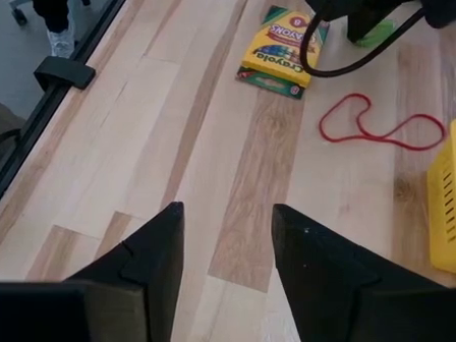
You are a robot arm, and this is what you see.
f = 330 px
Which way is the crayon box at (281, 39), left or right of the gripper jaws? right
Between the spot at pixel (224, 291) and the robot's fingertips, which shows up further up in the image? the robot's fingertips
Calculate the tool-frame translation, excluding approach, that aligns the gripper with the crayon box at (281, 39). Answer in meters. right: 0.079, up: 0.053
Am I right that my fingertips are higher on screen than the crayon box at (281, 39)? no
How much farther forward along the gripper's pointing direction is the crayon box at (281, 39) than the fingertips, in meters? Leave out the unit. 0.282
